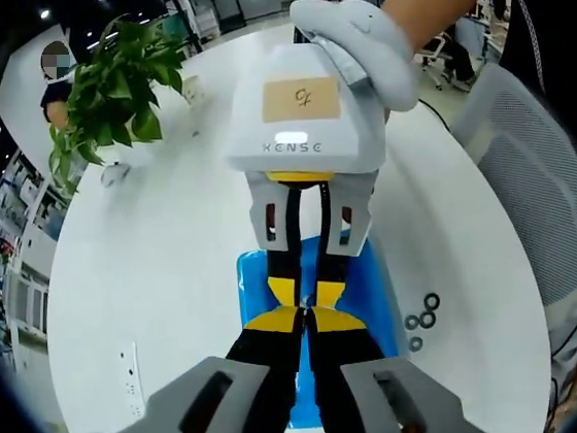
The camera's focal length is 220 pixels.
Give the depth of the container near column 377, row 291 relative to the camera.
A. 167 mm
B. 97 mm
A.
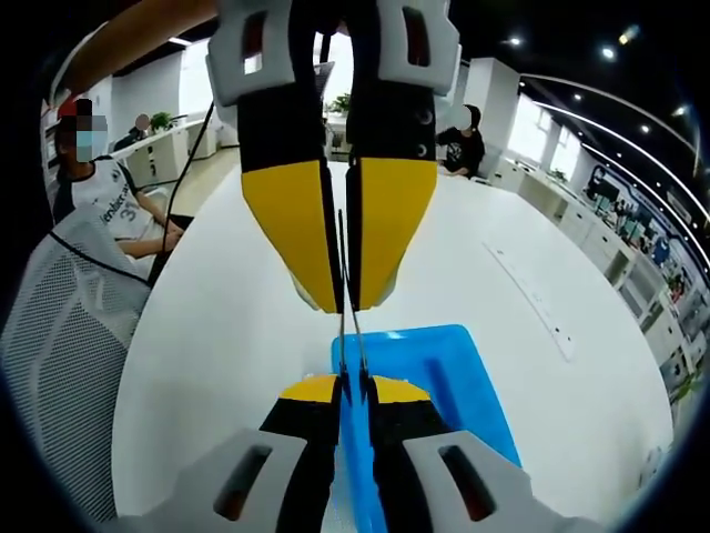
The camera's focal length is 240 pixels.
Give the depth of the spot at column 519, row 304 relative to the camera.
A. 77 mm
B. 305 mm
C. 154 mm
B.
